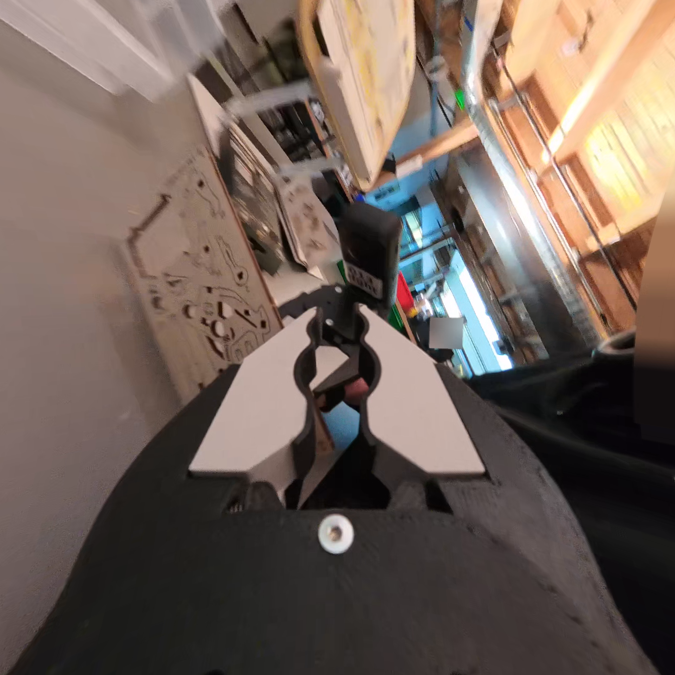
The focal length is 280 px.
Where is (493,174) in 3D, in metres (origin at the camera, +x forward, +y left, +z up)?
(4.335, -2.392, 2.495)

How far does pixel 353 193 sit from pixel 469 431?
3666 mm

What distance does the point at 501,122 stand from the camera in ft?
13.770

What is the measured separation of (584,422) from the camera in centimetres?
28.1

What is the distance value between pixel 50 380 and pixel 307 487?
0.679 ft

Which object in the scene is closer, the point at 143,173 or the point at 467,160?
the point at 143,173

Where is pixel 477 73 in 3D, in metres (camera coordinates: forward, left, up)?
(3.640, -1.801, 3.396)

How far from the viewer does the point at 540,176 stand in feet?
12.706

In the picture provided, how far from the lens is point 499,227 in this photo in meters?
4.315

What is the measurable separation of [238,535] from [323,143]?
112.86 inches

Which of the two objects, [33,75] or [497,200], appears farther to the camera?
[497,200]

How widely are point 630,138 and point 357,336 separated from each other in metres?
4.493

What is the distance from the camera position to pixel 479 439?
0.069 m

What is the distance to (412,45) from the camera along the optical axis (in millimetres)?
500

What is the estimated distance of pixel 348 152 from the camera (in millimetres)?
459

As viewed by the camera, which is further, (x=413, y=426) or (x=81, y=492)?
(x=81, y=492)

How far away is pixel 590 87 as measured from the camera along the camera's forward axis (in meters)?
2.613

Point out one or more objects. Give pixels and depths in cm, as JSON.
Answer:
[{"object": "sheet", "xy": [197, 292], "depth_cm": 15.6}]
